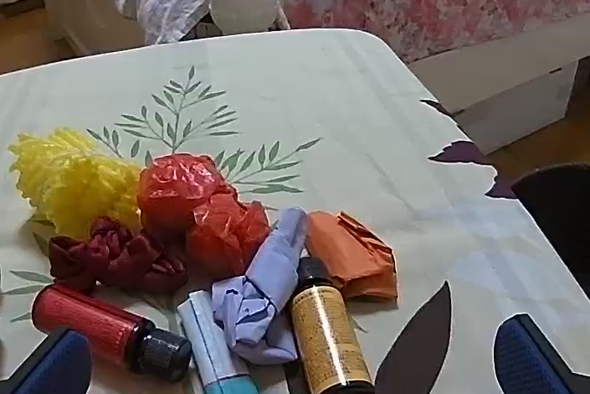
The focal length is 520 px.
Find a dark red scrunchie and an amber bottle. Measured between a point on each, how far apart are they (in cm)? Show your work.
Dark red scrunchie: at (117, 259), depth ≈ 22.9 cm
Amber bottle: at (330, 347), depth ≈ 19.1 cm
Gap across the image ≈ 10.0 cm
Depth gap = 22.9 − 19.1 = 3.8 cm
Distance = √(gap across the image² + depth gap²) = √(10.0² + 3.8²) = 10.7 cm
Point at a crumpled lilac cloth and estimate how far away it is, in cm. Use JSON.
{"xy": [268, 292], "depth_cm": 20.8}
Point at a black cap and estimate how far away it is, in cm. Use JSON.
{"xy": [164, 354], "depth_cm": 19.0}
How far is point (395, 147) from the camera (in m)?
0.334
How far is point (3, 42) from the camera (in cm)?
223.0
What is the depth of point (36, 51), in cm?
210.8
